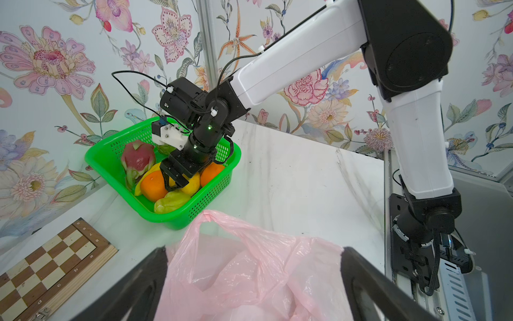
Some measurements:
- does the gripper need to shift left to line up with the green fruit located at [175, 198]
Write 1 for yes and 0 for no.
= 1
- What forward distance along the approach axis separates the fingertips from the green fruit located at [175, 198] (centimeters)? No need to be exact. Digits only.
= 25
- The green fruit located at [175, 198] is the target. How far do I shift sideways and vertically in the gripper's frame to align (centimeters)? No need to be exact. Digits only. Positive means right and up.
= -17, -17
